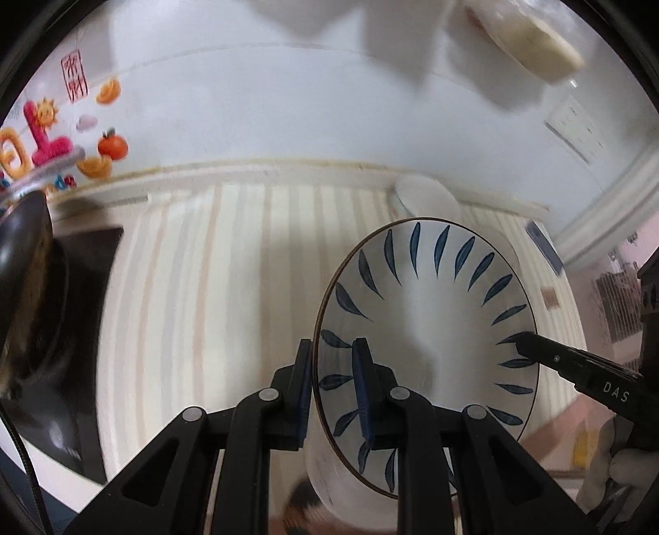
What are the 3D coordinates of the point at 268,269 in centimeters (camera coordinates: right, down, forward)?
(-8.1, -1.4, 32.6)

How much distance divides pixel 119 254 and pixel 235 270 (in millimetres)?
206

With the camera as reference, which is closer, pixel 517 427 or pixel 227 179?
pixel 517 427

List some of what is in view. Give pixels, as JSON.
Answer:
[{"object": "dark pan", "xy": [29, 296]}]

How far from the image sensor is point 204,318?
282mm

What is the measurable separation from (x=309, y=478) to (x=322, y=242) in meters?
0.311

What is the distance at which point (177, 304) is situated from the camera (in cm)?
28.2

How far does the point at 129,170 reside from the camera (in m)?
0.293

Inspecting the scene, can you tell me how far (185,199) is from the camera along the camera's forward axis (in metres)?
0.348

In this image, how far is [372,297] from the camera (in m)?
0.165

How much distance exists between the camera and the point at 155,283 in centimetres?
28.6

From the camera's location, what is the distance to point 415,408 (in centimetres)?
6.9

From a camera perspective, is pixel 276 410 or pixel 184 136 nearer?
pixel 276 410

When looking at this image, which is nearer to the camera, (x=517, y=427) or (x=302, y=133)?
(x=517, y=427)

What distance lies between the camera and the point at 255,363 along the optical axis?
0.893 ft

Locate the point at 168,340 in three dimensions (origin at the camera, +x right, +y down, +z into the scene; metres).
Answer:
(-0.200, 0.075, 0.260)

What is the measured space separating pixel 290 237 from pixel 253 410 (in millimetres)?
304

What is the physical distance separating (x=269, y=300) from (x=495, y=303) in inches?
9.84
